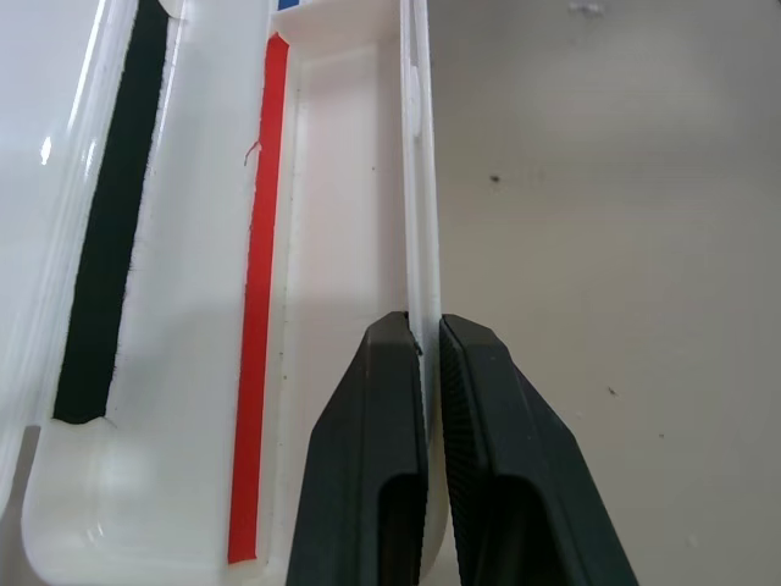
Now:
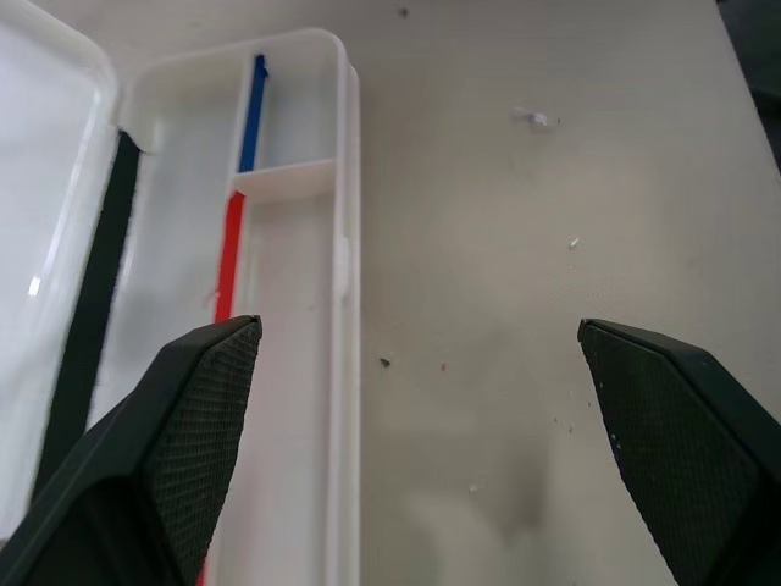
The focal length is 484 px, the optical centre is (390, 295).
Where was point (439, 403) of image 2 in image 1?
[595, 180]
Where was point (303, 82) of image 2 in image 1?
out of view
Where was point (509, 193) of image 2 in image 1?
[619, 45]
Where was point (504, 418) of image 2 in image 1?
[652, 179]
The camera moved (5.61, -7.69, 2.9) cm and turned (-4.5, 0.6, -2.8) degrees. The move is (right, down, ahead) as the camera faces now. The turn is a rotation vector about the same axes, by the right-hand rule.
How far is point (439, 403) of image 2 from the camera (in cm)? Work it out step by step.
In image 1: (595, 180)
Lens distortion: small
Corrected for the turn = (595, 180) rotated by (4.5, -0.6, 2.8) degrees = (600, 150)
Disparity in y = 150 − 403 = -253 px
Pixels from centre = 150 − 295 = -145 px
Depth = (focal length × move down − pixels from centre × move ahead) ÷ disparity = (484 × (-7.69) − (-145) × 2.9) ÷ (-253) = (-3721.96 − (-420.5)) ÷ (-253) = -3301.46 ÷ (-253) = 13.0 cm
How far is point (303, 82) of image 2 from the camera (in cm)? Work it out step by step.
In image 1: out of view, so can't triangulate
Depth by eye ≈ 19.0 cm
